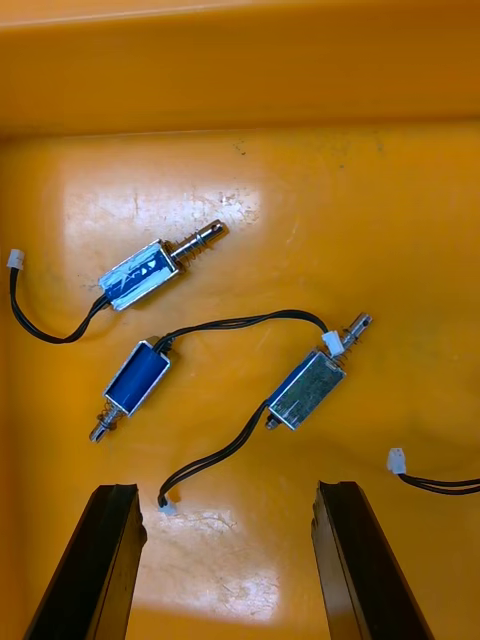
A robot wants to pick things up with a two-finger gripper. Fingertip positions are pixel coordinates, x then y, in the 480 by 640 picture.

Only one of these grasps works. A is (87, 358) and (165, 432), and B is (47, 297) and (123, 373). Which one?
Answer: A

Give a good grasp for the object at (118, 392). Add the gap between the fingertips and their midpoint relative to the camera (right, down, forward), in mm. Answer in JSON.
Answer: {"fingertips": [[113, 336], [180, 404]], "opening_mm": 41, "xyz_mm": [-35, 26, 167]}

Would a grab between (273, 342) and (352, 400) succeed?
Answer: Yes

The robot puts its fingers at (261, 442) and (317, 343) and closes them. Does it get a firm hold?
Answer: No

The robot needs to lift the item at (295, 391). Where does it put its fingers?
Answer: [[278, 339], [353, 399]]

